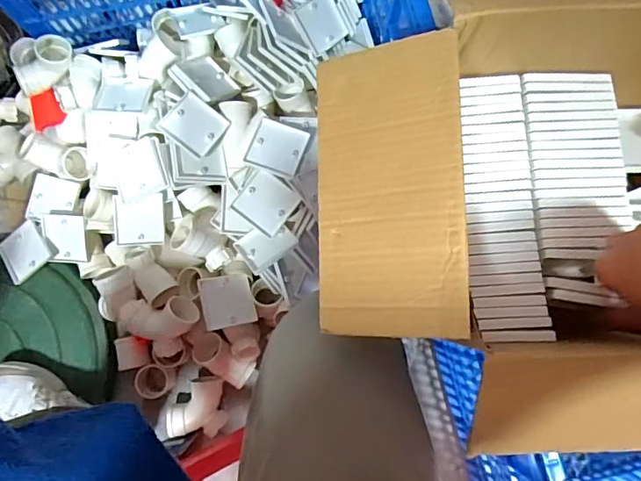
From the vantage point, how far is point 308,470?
35.7 cm

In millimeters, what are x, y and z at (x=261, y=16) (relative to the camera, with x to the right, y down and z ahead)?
(-93, -353, 781)

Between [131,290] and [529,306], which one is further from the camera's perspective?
[131,290]

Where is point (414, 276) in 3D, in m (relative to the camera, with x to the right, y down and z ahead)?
(0.068, 0.025, 0.356)

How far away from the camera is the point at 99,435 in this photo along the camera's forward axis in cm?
28.0

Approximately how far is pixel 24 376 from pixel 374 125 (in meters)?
0.72

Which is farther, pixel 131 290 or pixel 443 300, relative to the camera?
pixel 131 290

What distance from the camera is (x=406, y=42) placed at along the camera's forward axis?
1.199 ft

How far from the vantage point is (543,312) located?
43.0cm

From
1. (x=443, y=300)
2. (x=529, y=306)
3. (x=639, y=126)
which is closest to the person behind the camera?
(x=443, y=300)

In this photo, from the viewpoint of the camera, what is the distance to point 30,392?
781 millimetres

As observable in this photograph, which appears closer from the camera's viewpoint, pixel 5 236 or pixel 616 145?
pixel 616 145

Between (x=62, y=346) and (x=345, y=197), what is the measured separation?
696mm

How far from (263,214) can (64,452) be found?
53.9 cm

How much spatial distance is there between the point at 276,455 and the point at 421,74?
0.30 metres

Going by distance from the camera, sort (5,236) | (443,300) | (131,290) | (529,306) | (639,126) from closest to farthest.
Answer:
(443,300)
(529,306)
(639,126)
(131,290)
(5,236)

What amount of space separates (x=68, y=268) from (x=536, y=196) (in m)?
0.77

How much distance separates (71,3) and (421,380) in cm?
86.1

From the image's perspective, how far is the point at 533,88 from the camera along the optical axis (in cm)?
45.5

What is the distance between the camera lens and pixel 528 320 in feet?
1.42

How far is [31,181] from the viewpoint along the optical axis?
0.90m

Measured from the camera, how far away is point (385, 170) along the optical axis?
0.37m

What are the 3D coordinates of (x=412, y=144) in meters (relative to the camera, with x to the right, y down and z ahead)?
(0.067, -0.070, 0.364)
